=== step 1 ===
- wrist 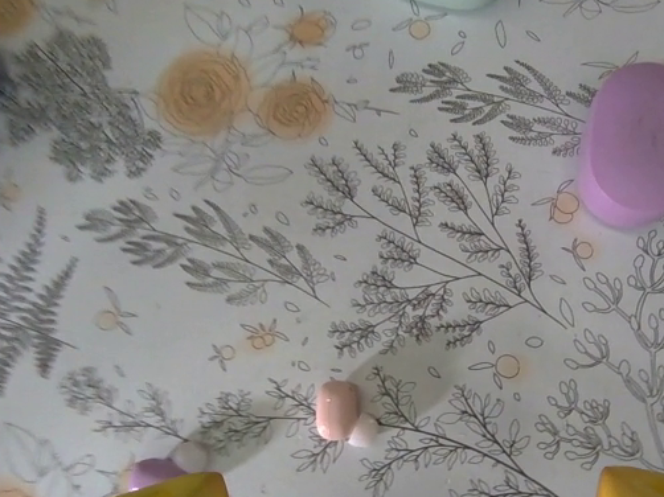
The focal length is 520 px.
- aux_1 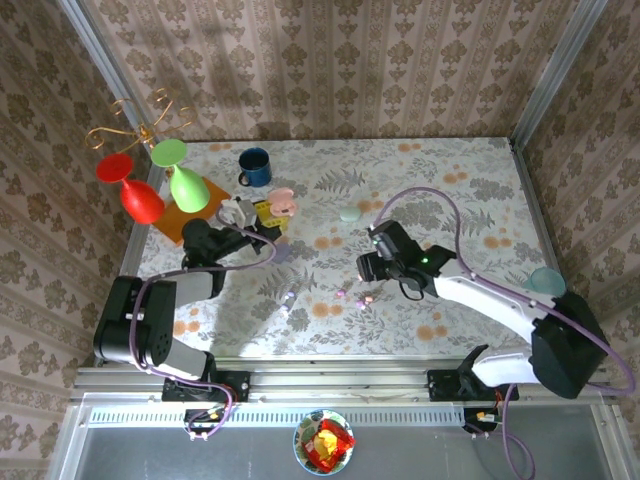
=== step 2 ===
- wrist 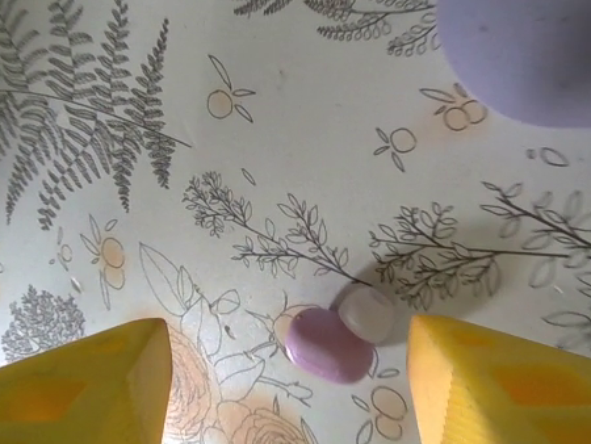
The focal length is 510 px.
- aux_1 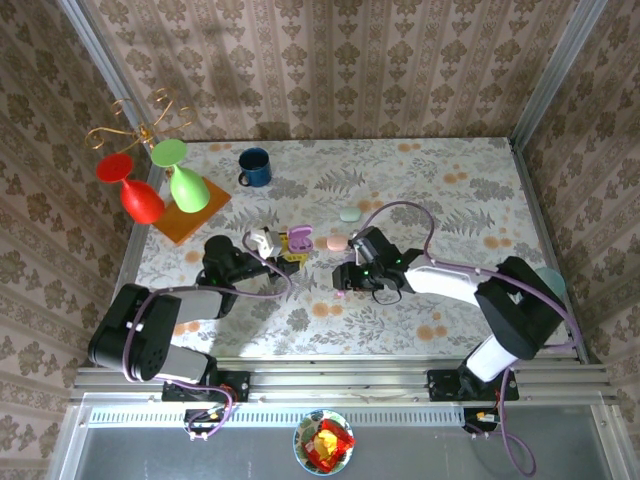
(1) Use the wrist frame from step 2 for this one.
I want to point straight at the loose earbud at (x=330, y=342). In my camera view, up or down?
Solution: down
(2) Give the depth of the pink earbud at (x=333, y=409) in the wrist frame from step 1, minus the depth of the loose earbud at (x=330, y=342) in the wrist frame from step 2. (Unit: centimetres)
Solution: 6.7
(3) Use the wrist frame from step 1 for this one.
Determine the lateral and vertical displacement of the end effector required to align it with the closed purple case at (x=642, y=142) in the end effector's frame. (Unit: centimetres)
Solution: right: 8.3 and up: 4.6
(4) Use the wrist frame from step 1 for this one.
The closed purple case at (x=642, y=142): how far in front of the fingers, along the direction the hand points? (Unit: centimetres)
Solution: 11.8
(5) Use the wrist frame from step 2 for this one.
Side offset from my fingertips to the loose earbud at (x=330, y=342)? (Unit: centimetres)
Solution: right: 1.0
